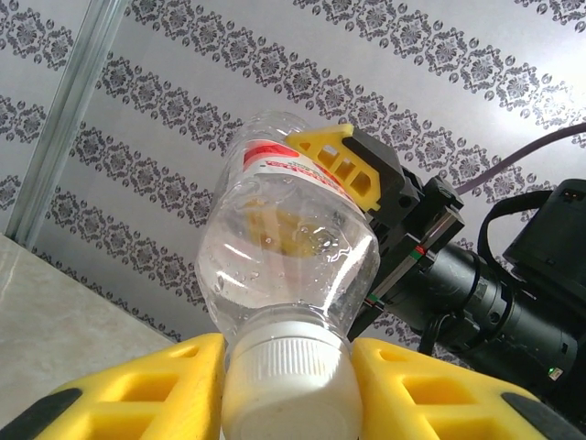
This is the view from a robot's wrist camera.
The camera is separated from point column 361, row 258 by 10 cm.
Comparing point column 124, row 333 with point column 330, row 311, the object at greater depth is point column 124, row 333.
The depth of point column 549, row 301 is 21 cm.
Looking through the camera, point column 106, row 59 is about 63 cm away.
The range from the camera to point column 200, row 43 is 60 cm.
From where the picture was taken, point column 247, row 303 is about 9 cm away.
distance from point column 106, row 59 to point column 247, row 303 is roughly 69 cm
